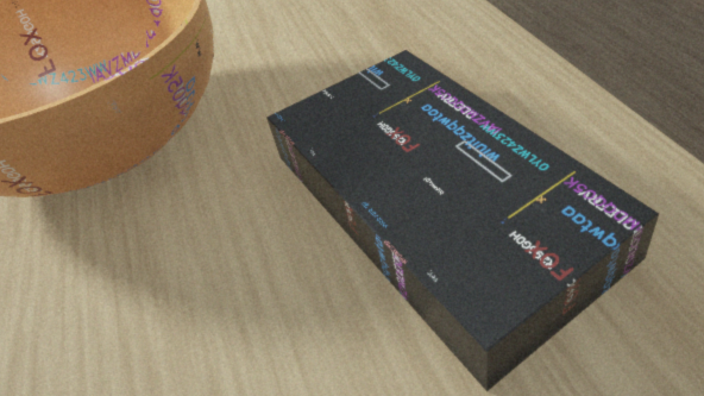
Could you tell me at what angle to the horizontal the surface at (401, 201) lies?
approx. 0°
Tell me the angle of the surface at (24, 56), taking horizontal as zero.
approx. 62°
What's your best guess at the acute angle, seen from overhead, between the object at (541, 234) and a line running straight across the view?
approx. 58°
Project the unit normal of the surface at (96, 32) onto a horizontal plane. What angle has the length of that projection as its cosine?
approx. 29°
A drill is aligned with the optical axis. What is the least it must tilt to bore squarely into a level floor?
approx. 44°
